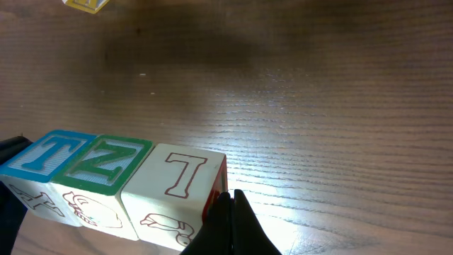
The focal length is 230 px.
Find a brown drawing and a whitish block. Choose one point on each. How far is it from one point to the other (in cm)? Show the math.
Brown drawing: at (159, 222), depth ~ 8.0 cm
Whitish block: at (173, 188), depth ~ 7.7 cm
Offset across the image ~ 1.4 cm
Depth offset = 8.0 - 7.7 = 0.3 cm
Total distance = sqrt(offset across the image**2 + depth offset**2) = sqrt(1.4**2 + 0.3**2) = 1.4 cm
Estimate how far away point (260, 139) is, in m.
0.180
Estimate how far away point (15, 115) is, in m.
0.236
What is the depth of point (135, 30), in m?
0.186
